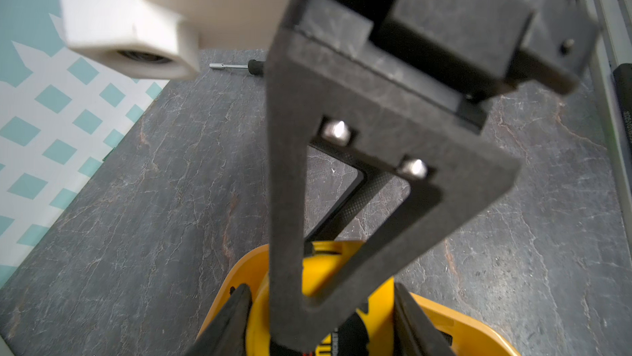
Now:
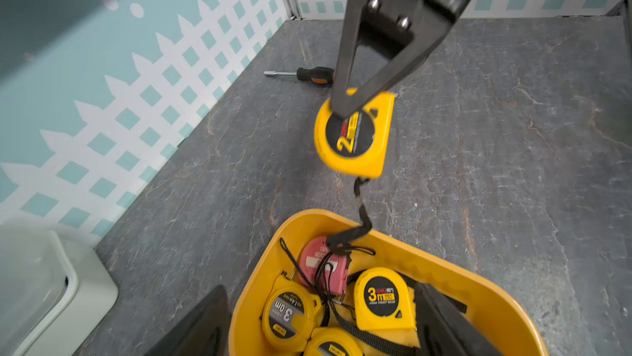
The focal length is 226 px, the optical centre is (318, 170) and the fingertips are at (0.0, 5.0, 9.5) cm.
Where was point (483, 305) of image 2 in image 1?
[469, 340]
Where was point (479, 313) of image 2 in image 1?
[466, 346]
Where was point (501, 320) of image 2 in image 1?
[488, 354]
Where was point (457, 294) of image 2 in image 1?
[442, 326]
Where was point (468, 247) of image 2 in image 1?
[448, 265]
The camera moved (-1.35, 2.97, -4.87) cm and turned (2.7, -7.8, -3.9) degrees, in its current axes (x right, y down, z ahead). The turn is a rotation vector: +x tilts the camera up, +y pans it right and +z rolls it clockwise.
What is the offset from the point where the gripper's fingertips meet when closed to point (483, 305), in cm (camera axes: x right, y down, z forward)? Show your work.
In image 1: (469, 340)
Lens distortion: small
Without the rotation = (469, 340) rotated by (-2.7, 7.8, 3.9) degrees = (511, 390)
Disparity in y = 390 - 305 = 85 px
Pixels from centre = 390 - 170 = 220 px
Depth = (focal length * move down - pixels from centre * move ahead) / disparity = (226 * 2.97 - 220 * (-4.87)) / 85 = (671.22 - (-1071.4)) / 85 = 1742.62 / 85 = 20.5 cm
Right of the camera ≈ 15.0 cm
Down from the camera ≈ 11.5 cm
Offset = (right, down, depth) - fingertips = (15.0, 11.5, 20.5) - (0.0, 5.0, 9.5) = (15.0, 6.5, 11.0) cm
Would closing now pinch that exact spot? no
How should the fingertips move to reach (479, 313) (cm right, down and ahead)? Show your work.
In image 1: (466, 346)
Lens distortion: small
Without the rotation = (466, 346) rotated by (-2.7, 7.8, 3.9) degrees = (507, 397)
Disparity in y = 397 - 313 = 84 px
Pixels from centre = 397 - 170 = 227 px
Depth = (focal length * move down - pixels from centre * move ahead) / disparity = (226 * 2.97 - 227 * (-4.87)) / 84 = (671.22 - (-1105.49)) / 84 = 1776.71 / 84 = 21.2 cm
Right of the camera ≈ 15.2 cm
Down from the camera ≈ 12.5 cm
Offset = (right, down, depth) - fingertips = (15.2, 12.5, 21.2) - (0.0, 5.0, 9.5) = (15.2, 7.5, 11.7) cm
Would closing now pinch that exact spot? no
